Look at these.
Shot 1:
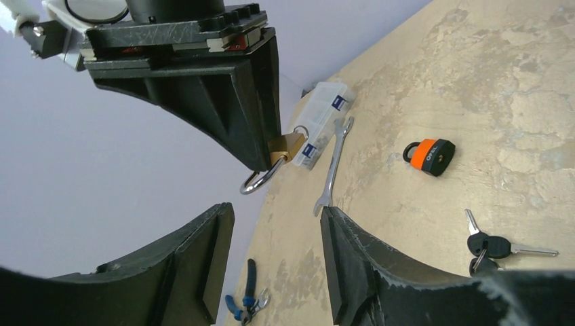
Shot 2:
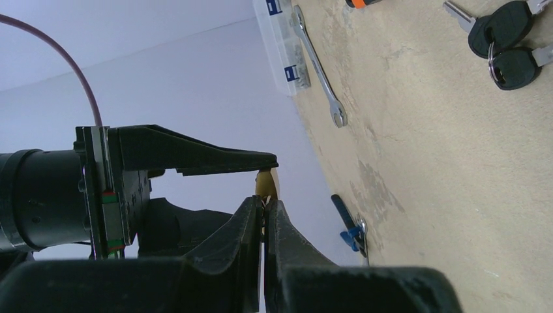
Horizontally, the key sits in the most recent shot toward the right.
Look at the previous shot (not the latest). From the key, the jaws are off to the left as seen in the photo.
